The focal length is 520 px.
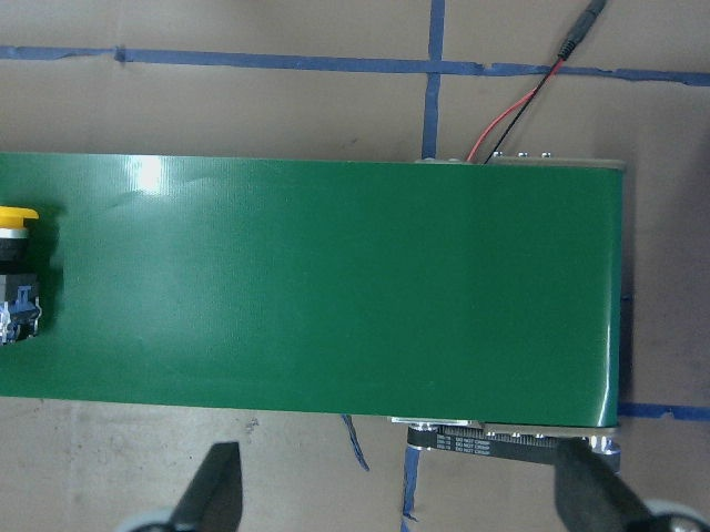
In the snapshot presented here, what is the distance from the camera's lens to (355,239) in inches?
12.22

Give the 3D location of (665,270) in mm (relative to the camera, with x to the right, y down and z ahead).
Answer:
(221, 4, 369)

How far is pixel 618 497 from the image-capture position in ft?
0.369

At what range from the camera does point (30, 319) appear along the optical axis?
1.009ft

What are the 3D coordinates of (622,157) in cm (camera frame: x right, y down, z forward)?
(19.2, -7.8, 37.2)

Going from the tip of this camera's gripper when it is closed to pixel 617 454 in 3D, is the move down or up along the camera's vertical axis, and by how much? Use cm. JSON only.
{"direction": "down", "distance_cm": 5.3}

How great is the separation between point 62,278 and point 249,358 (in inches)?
4.95

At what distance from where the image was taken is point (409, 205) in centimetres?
30.8

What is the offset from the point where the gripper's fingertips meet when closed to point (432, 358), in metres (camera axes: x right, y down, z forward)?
(0.032, -0.003, 0.145)

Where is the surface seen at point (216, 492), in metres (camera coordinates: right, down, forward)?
(-0.033, 0.054, 0.122)

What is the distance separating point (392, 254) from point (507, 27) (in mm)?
202

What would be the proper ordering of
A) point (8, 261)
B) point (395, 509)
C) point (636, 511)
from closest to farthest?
point (636, 511)
point (8, 261)
point (395, 509)

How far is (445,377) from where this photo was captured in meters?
0.304

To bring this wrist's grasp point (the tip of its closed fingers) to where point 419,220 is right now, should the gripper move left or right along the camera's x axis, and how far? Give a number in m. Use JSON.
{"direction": "right", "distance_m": 0.026}

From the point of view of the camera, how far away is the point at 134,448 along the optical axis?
38.2cm

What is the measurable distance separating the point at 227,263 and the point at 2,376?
0.508 feet

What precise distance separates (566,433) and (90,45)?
1.404ft

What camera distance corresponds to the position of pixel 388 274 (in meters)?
0.309

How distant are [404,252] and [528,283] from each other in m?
0.076

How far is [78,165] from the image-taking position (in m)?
0.316

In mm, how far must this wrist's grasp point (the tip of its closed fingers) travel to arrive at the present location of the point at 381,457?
230

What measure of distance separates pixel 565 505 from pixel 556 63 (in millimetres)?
329

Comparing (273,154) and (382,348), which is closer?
(382,348)

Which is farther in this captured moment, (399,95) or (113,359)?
(399,95)

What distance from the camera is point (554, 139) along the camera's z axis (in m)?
0.375

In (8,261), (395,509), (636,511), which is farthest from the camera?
(395,509)
